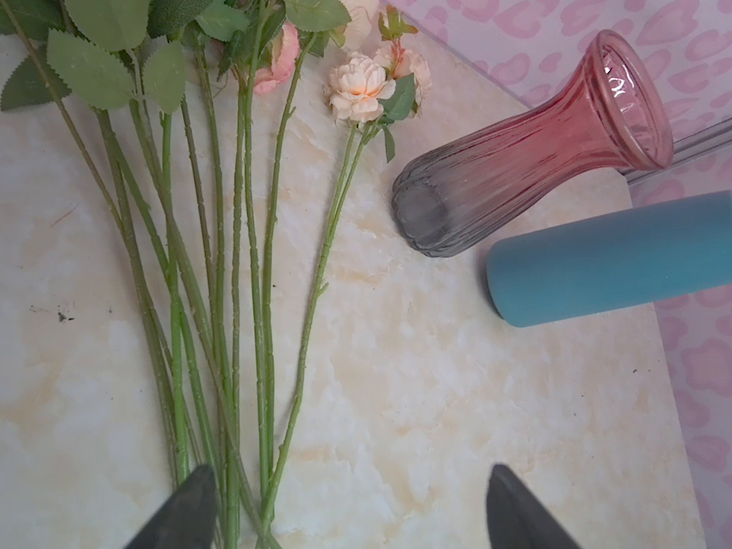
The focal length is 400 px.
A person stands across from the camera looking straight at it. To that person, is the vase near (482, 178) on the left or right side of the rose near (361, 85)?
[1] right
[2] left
2

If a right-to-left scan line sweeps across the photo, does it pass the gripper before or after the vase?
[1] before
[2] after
2

